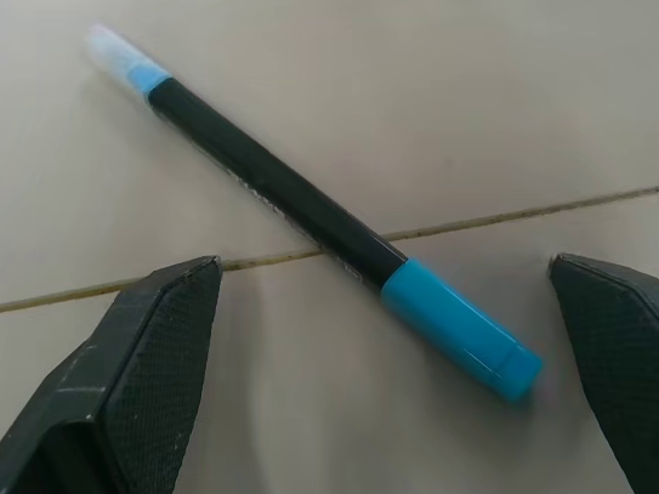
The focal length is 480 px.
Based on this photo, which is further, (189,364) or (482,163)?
(482,163)

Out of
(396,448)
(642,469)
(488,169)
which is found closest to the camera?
(642,469)

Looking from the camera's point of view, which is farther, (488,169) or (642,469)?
(488,169)

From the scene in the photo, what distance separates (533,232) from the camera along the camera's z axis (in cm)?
10.7

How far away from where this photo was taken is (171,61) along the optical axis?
125mm

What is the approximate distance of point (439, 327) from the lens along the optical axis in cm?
9.0

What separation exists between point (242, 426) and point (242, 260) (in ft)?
0.11

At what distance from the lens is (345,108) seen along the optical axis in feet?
0.39

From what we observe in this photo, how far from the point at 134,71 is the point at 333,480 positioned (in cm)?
10.3

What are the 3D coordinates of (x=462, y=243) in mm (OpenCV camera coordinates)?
(30, -1, 106)

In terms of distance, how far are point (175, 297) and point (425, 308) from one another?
45mm

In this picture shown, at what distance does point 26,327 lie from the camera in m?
0.10

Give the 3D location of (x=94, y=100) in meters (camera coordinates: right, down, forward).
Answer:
(-0.059, -0.037, 0.122)

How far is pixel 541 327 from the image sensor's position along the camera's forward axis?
0.322 ft

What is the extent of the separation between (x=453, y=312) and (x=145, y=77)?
0.09 meters

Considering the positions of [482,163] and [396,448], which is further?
[482,163]

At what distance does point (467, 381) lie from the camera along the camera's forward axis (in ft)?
0.31

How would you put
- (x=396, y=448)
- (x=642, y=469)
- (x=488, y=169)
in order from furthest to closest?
(x=488, y=169) > (x=396, y=448) > (x=642, y=469)

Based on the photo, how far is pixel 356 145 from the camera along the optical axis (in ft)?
0.38

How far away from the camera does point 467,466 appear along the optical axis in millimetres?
87

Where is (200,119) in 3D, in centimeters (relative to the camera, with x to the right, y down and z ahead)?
(-3.0, -3.0, 11.2)

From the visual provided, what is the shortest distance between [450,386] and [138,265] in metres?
0.07

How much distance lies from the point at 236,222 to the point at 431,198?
0.147 feet
